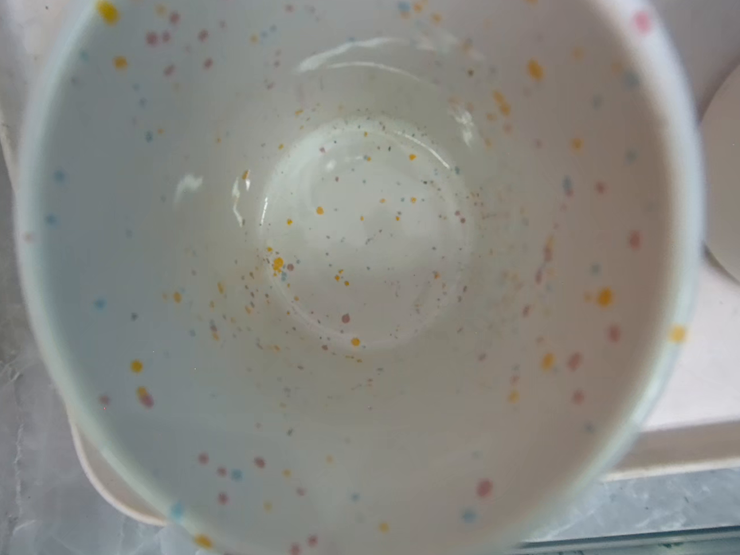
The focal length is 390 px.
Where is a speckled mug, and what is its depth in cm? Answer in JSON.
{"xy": [360, 204], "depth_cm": 13.8}
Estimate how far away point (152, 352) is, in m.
0.070
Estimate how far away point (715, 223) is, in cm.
11.7
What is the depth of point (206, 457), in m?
0.064
